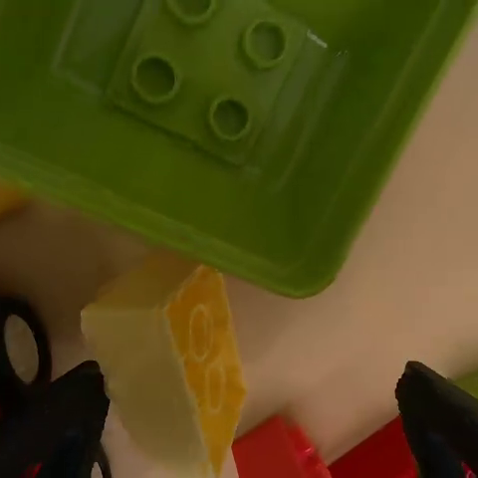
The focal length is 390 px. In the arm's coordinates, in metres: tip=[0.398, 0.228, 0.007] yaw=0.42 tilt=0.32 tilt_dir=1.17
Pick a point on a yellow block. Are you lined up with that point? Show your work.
Yellow block: at (211, 348)
Where the gripper would land: (247, 376)
Error right in the image ≈ -0.009 m
Error up in the image ≈ 0.012 m
Image right, in the arm's axes = (cos(yaw), sin(yaw)) = (cos(0.42), sin(0.42)) = (0.913, 0.408)
Image up, in the arm's axes = (-sin(yaw), cos(yaw)) = (-0.408, 0.913)
Move = error right · image right + error up · image up = -0.009 · (0.913, 0.408) + 0.012 · (-0.408, 0.913) = (-0.013, 0.007) m
Goal = tip + move = (0.398, 0.228) + (-0.013, 0.007) = (0.385, 0.235) m
Length of the move = √((-0.013)² + 0.007²) = 0.015 m
Lined up (within 0.02 m)? 0.015 < 0.02, so yes
